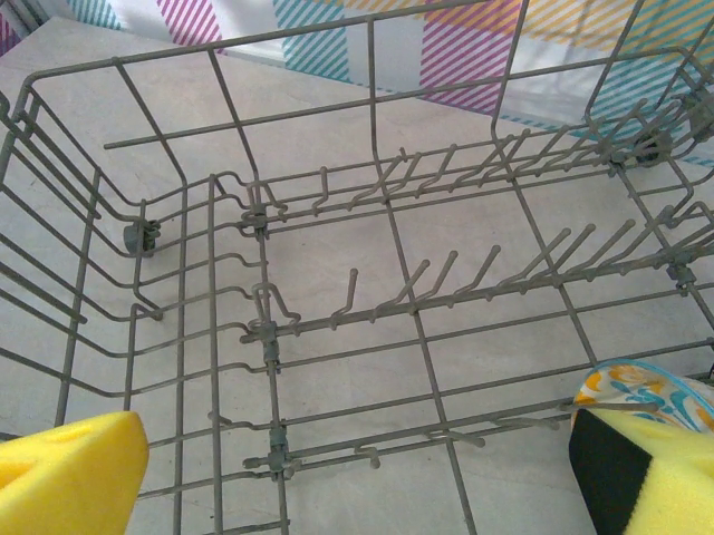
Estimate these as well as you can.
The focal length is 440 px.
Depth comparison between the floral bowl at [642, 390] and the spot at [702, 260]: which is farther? The spot at [702, 260]
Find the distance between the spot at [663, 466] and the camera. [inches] 2.6 inches
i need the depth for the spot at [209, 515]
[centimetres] 29.7 centimetres
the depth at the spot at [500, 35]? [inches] 16.4 inches
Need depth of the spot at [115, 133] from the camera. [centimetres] 50.1 centimetres
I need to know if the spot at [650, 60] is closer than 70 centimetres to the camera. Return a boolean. True
